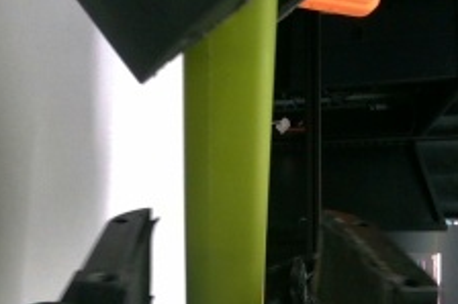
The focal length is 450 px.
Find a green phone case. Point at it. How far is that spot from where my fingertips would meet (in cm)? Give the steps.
Where the fingertips would meet: pixel (226, 244), depth: about 11.2 cm
Green phone case: pixel (219, 227), depth: about 9.0 cm
Ahead = object depth - fingertip depth = 9.0 - 11.2 = -2.2 cm
Right of the fingertips: about -0.3 cm
Down from the fingertips: about -0.5 cm
Total distance = sqrt(ahead^2 + right^2 + down^2) = sqrt((-2.2)^2 + (-0.3)^2 + (-0.5)^2) = 2.3 cm
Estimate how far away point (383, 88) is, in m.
1.476
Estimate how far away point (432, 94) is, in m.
1.508
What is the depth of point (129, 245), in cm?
9.2
